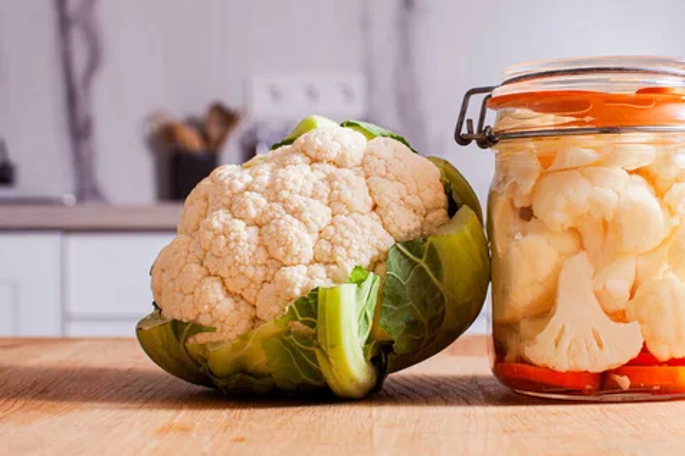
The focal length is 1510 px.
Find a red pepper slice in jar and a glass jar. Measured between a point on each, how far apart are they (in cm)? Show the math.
Red pepper slice in jar: pixel (661, 379), depth ≈ 61.2 cm
Glass jar: pixel (620, 225), depth ≈ 60.9 cm
Gap in the image plane ≈ 6.5 cm
Depth gap = 61.2 − 60.9 = 0.3 cm
Straight-line distance = √(gap in the image plane² + depth gap²) = √(6.5² + 0.3²) = 6.5 cm
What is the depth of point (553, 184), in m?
0.623
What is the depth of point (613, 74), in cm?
62.9
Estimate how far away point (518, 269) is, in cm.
62.8
